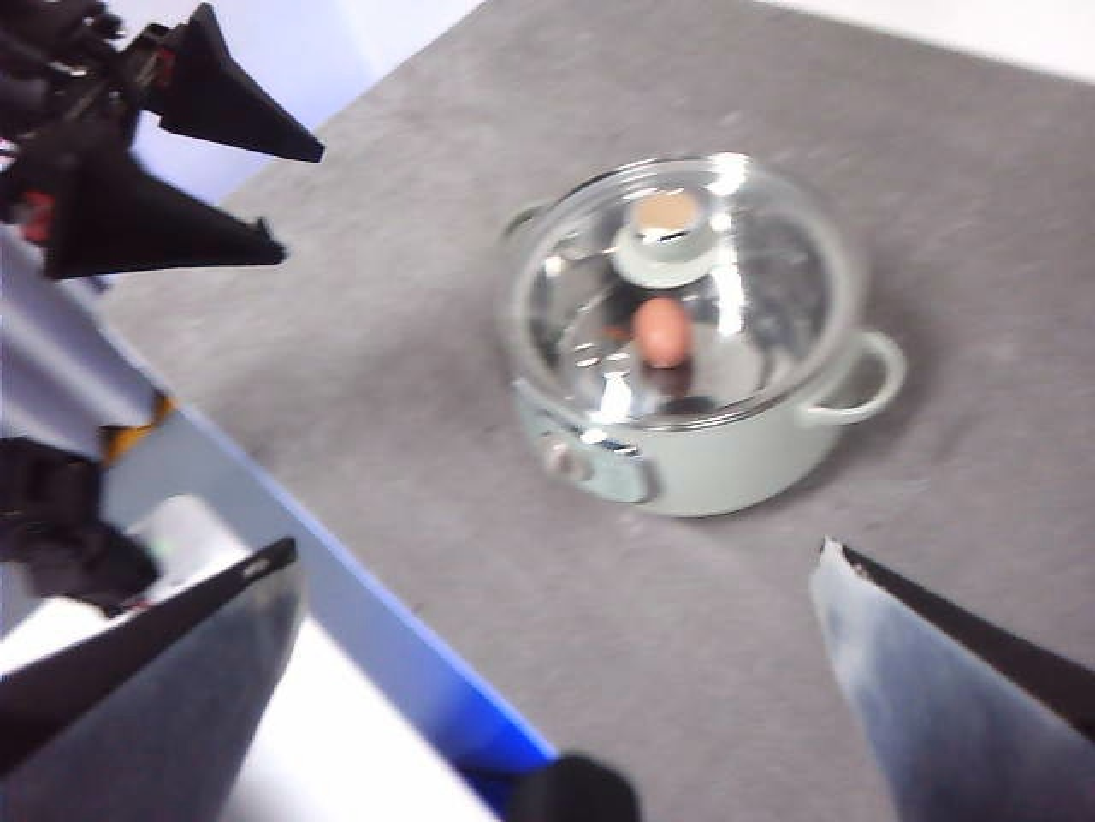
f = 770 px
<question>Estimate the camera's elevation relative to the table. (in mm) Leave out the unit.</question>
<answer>517</answer>
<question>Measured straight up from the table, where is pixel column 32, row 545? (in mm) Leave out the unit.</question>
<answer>128</answer>
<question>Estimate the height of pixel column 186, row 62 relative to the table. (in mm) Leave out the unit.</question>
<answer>337</answer>
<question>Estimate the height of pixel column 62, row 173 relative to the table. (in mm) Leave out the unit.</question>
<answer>354</answer>
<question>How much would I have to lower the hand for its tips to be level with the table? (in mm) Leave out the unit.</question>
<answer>393</answer>
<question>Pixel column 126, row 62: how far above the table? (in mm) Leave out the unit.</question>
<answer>353</answer>
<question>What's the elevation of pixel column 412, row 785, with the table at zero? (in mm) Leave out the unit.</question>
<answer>0</answer>
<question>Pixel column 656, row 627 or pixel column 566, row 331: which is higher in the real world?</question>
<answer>pixel column 566, row 331</answer>
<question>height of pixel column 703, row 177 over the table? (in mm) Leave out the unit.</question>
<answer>144</answer>
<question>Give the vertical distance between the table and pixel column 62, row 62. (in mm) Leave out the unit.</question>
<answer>370</answer>
